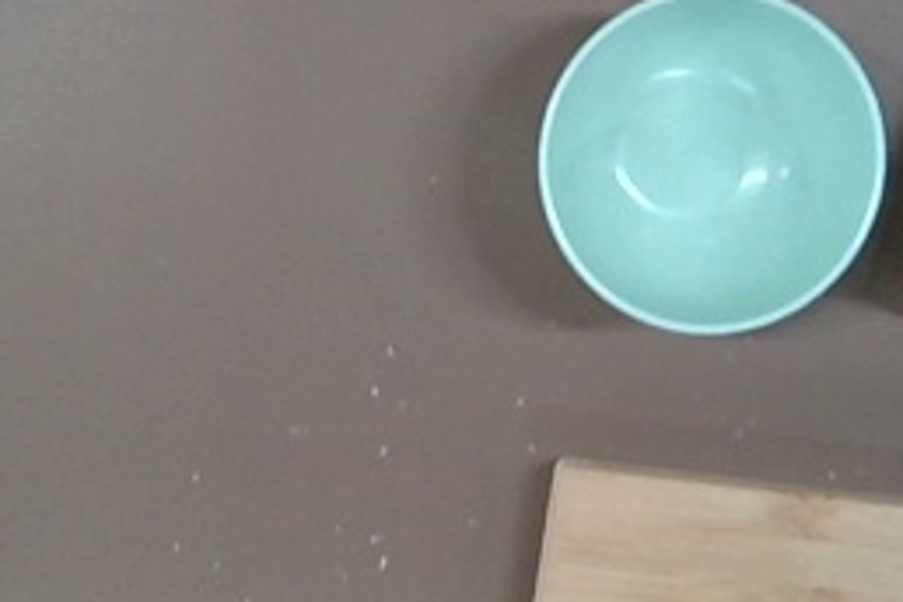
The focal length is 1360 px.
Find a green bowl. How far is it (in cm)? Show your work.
Location: (712, 159)
Endpoints: (537, 161), (887, 161)
Span in the image = 887 − 537 = 350 px
Real span ≈ 12.0 cm
Distance = focal length × real span ÷ span in the image = 1360 × 12.0 ÷ 350 = 46.6 cm
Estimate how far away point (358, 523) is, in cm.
53.3
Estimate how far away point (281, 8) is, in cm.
51.4
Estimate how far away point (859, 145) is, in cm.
47.2
